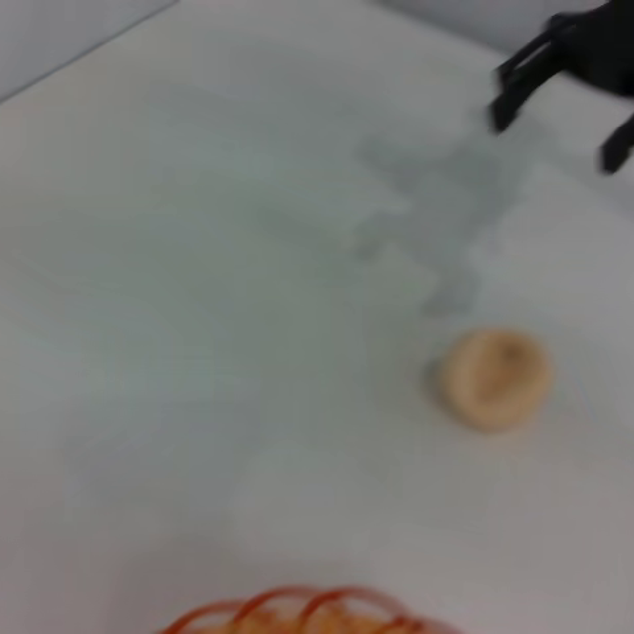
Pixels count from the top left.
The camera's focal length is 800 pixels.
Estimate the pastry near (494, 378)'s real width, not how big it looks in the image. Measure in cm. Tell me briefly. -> Looks like 7 cm.
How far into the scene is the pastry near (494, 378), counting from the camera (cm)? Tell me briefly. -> It's roughly 47 cm from the lens.
